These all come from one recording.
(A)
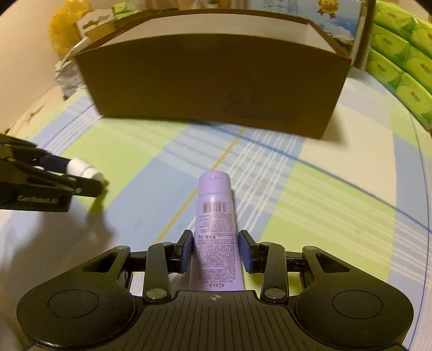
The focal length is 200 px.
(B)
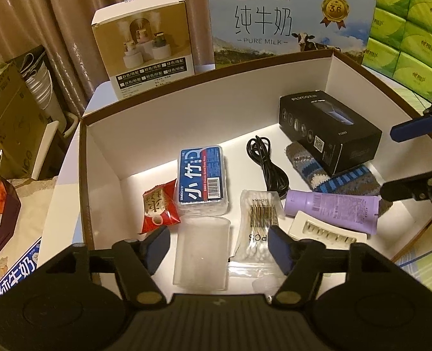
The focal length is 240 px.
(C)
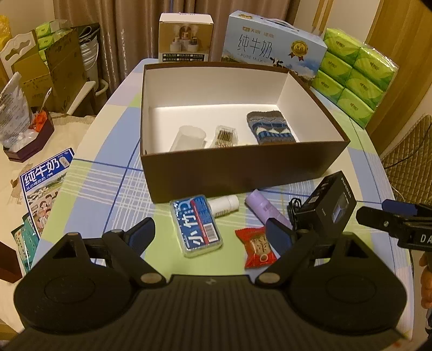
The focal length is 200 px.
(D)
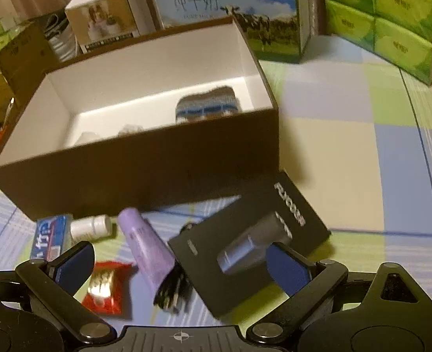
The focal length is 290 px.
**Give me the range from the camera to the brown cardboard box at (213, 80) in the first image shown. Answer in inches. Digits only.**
7.7

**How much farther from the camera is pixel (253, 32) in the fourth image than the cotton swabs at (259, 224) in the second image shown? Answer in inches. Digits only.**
9.5

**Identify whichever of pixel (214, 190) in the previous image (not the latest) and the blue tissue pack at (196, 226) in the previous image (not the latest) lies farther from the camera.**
pixel (214, 190) in the previous image (not the latest)

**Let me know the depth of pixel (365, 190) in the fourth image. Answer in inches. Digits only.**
12.1

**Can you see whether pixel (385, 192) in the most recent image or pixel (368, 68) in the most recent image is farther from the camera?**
pixel (368, 68) in the most recent image

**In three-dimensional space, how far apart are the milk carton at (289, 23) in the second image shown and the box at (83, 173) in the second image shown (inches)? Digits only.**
13.7

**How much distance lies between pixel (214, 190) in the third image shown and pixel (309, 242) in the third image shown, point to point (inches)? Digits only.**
9.1

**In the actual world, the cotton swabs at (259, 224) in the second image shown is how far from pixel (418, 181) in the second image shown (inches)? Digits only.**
6.0

